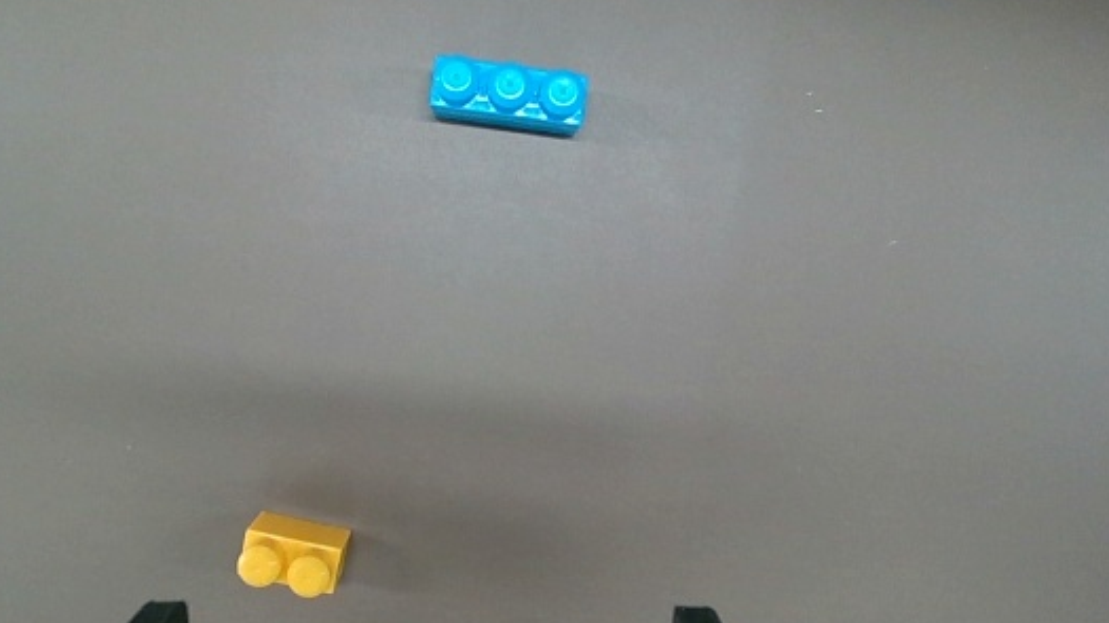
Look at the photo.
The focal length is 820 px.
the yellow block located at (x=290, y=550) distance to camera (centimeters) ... 51.8
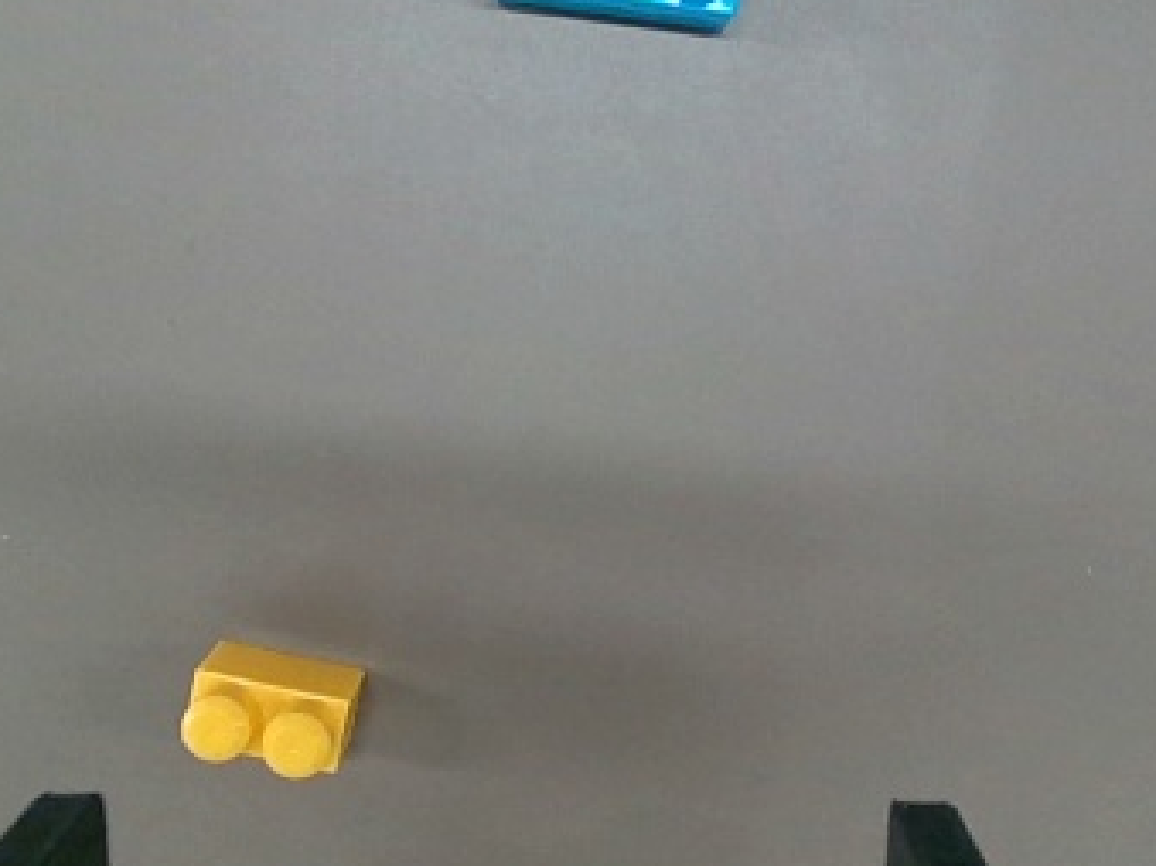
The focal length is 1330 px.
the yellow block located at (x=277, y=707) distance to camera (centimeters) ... 51.7
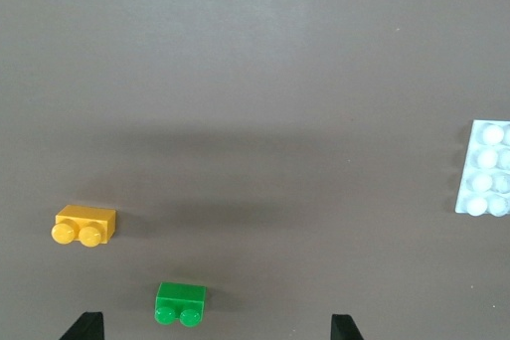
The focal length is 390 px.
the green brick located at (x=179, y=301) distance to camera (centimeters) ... 50.4
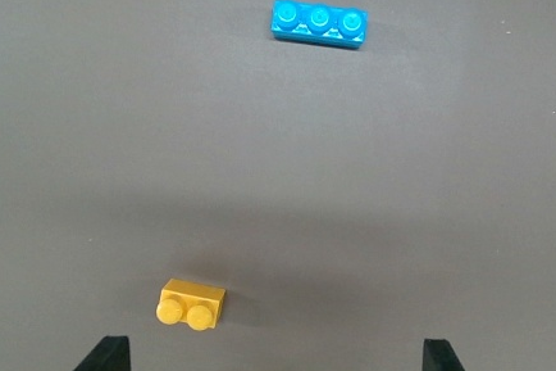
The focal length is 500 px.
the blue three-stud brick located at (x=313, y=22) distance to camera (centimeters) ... 48.6
